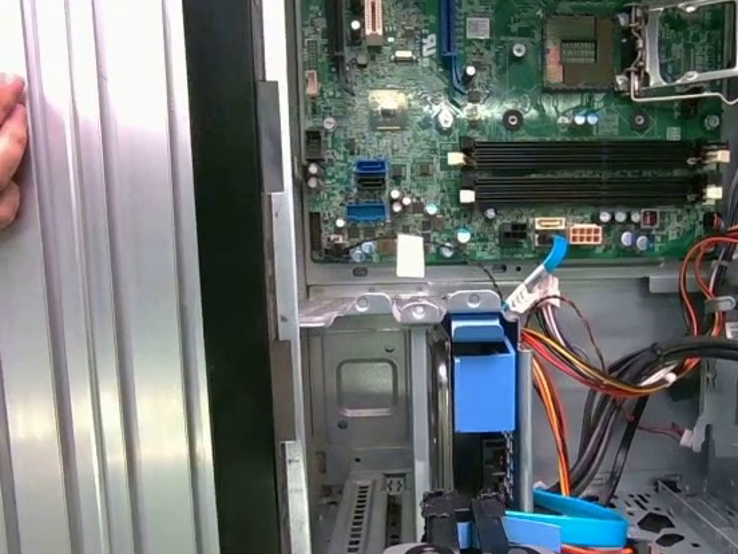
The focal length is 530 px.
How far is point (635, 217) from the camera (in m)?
0.315
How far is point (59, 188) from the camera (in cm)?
32.1
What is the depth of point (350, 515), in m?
0.287
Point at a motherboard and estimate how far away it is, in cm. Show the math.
Location: (473, 123)
Opposite edges: (304, 129), (718, 129)
Span in pixels = 718 − 304 = 414 px
Real span ≈ 24.9 cm
Distance = focal length × real span / span in pixels = 530 × 24.9 / 414 = 31.9 cm
